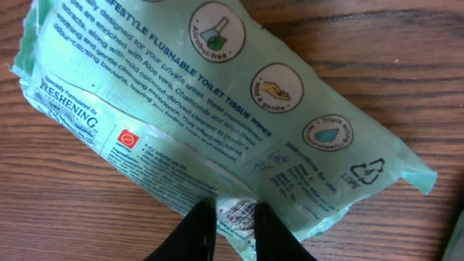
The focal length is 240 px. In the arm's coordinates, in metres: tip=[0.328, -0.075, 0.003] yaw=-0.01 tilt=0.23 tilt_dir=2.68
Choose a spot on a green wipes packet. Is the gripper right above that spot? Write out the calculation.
Green wipes packet: pixel (184, 93)
Going straight down, the gripper lands at: (230, 214)
Gap right in the picture ≈ -0.011 m
Gap up in the picture ≈ 0.051 m
Picture right, in the arm's axes = (cos(yaw), sin(yaw)) = (cos(-0.01), sin(-0.01)) = (1.000, -0.010)
Picture up, in the arm's axes = (-sin(yaw), cos(yaw)) = (0.010, 1.000)
Move = gap right · picture right + gap up · picture up = -0.011 · (1.000, -0.010) + 0.051 · (0.010, 1.000) = (-0.010, 0.051) m
New position = tip + move = (0.328, -0.075) + (-0.010, 0.051) = (0.318, -0.024) m
Length of the move = √((-0.010)² + 0.051²) = 0.052 m
Lined up (within 0.02 m)? 0.052 ≥ 0.02, so no
